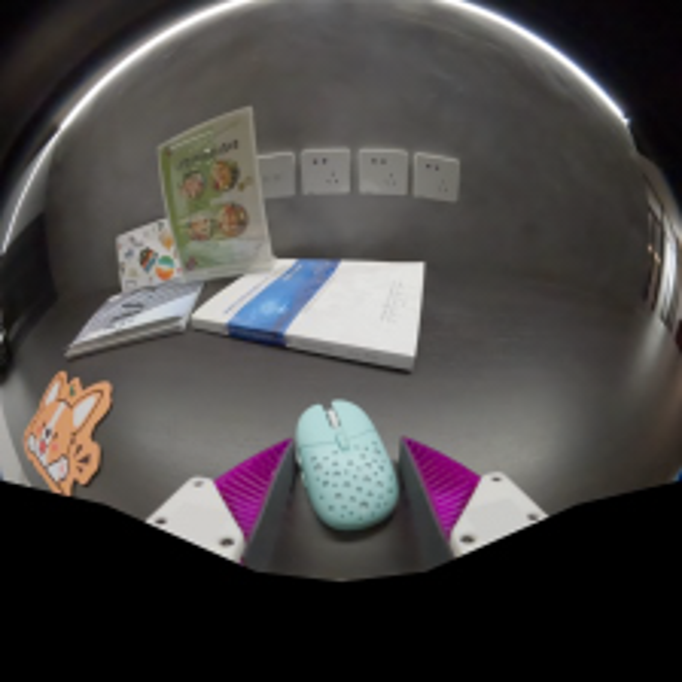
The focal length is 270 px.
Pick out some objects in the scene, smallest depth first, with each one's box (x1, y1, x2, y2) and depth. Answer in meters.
1. mint green computer mouse: [295, 399, 399, 530]; 0.138 m
2. white and blue book: [192, 259, 426, 371]; 0.321 m
3. gray booklet: [67, 283, 201, 359]; 0.379 m
4. white wall socket: [414, 152, 460, 201]; 0.398 m
5. white wall socket: [359, 149, 408, 195]; 0.404 m
6. white wall socket: [301, 149, 350, 195]; 0.409 m
7. white wall socket: [259, 152, 295, 198]; 0.410 m
8. white patterned card: [116, 219, 183, 292]; 0.467 m

